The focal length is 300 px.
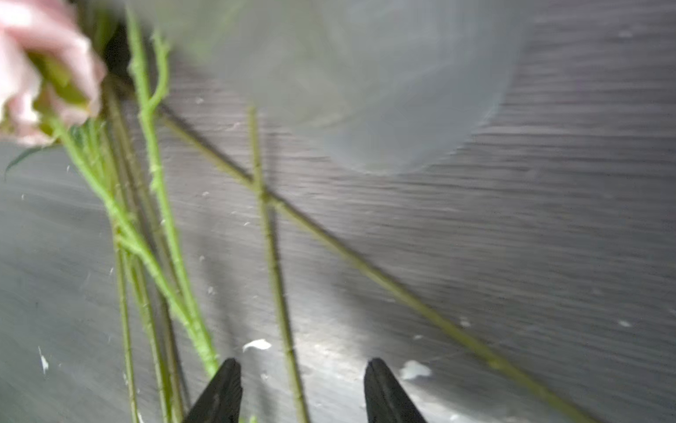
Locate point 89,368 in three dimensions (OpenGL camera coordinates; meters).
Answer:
(-0.176, -0.104, -0.192)

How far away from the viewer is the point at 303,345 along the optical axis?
140mm

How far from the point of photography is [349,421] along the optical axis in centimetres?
13.4

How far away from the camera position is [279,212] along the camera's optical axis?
0.471 ft

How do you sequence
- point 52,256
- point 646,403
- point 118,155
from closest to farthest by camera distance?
1. point 646,403
2. point 118,155
3. point 52,256

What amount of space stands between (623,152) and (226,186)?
0.522 ft

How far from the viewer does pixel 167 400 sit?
0.16 m

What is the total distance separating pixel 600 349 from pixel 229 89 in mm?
183

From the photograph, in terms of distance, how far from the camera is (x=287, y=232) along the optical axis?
0.14 m

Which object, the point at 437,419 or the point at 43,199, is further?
the point at 43,199

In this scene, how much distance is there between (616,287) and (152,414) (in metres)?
0.23

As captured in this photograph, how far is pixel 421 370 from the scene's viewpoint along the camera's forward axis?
124 millimetres

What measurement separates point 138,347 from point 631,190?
0.25 metres

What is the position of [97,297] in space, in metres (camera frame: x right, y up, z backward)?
(-0.167, -0.056, -0.188)

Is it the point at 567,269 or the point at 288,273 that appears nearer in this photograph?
the point at 567,269

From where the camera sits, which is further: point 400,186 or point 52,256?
point 52,256

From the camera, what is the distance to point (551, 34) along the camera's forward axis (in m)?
0.11

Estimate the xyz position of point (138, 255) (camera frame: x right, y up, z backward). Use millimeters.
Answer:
(-121, -25, -167)

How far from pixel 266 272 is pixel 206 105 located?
0.305 feet

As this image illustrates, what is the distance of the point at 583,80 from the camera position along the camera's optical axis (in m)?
0.11

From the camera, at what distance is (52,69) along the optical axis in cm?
11.4

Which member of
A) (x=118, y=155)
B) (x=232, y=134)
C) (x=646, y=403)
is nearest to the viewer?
(x=646, y=403)

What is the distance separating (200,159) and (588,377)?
0.605 ft
